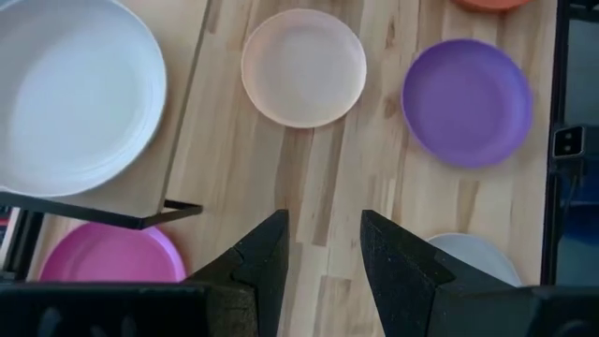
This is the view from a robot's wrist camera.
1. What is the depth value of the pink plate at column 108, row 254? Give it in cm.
The pink plate at column 108, row 254 sits about 42 cm away.
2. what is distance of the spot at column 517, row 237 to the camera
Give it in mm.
It's about 444 mm away.
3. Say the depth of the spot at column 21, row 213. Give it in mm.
About 420 mm.
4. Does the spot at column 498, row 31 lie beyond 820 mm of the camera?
no
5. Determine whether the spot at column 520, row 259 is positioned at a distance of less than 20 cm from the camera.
no
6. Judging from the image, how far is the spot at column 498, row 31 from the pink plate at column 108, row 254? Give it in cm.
I get 69 cm.
